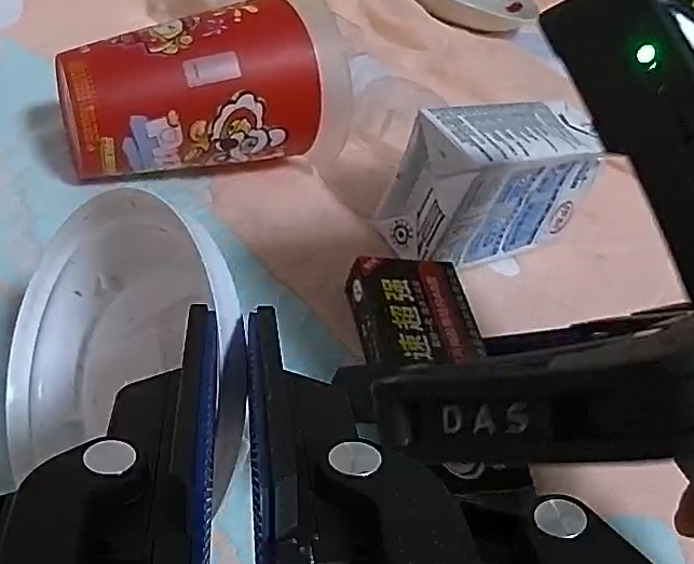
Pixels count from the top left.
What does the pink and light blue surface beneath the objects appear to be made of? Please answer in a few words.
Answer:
Soft fabric
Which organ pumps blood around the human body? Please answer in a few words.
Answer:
The heart
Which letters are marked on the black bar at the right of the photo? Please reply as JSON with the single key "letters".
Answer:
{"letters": "DAS"}
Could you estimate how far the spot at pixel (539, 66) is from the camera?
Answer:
533 millimetres.
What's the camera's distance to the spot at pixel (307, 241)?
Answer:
284 millimetres.
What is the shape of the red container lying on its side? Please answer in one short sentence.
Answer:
The red container has a tapered, cylindrical shape.
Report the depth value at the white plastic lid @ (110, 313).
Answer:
170 millimetres.
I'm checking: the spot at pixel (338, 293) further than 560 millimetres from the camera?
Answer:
No.
